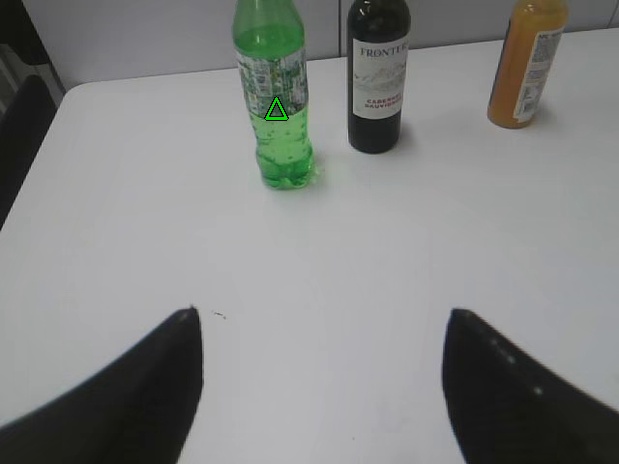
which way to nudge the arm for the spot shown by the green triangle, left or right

left

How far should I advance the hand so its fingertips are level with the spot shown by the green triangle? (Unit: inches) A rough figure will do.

13 inches

